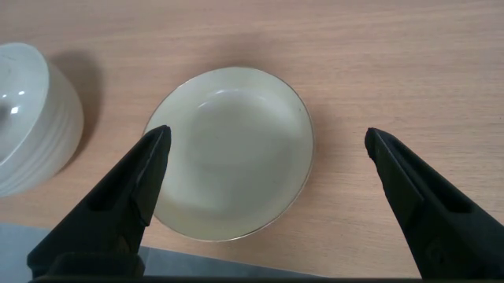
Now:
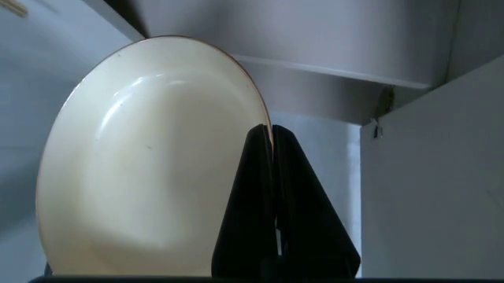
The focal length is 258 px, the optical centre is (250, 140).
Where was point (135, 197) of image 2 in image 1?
out of view
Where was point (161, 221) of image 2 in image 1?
out of view
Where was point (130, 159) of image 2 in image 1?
out of view
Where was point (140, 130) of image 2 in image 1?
out of view
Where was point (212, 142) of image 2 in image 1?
out of view
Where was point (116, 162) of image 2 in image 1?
out of view
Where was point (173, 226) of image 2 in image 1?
out of view
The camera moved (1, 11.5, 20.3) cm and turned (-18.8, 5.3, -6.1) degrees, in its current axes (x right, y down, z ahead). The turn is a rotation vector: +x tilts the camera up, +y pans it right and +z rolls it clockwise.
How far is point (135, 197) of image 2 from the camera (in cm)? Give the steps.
In image 1: out of view, so can't triangulate
Depth by eye ~ 17.5 cm
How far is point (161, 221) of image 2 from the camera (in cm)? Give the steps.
In image 1: out of view, so can't triangulate
Depth by eye ~ 16.8 cm
